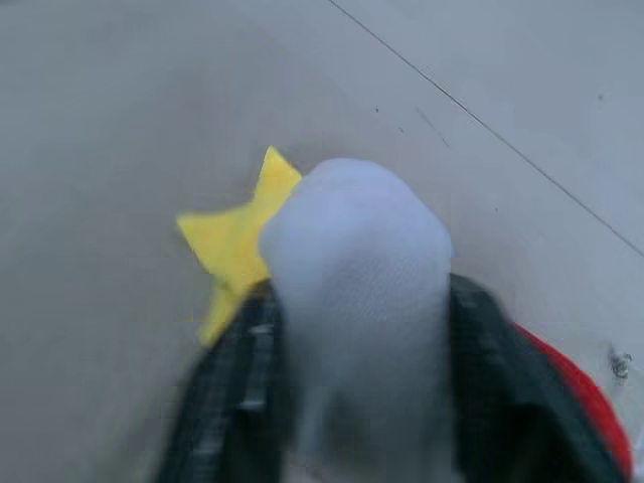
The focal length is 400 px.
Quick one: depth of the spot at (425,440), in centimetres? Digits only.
7.4
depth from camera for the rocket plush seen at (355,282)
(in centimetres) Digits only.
7.6
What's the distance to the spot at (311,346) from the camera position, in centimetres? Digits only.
7.6
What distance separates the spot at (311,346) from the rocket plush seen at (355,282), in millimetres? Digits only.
15
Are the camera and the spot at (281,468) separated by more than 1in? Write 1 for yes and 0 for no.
1
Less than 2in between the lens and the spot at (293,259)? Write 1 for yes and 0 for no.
0
